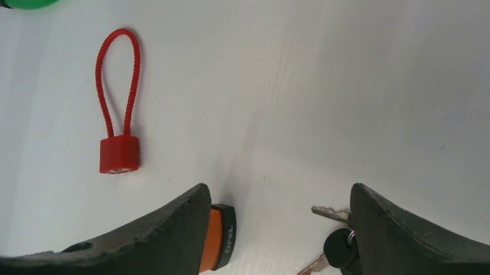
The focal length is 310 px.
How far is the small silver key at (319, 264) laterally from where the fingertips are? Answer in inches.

1 to the right

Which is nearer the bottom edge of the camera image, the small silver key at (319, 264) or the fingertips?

the small silver key at (319, 264)

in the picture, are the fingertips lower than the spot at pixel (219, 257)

no

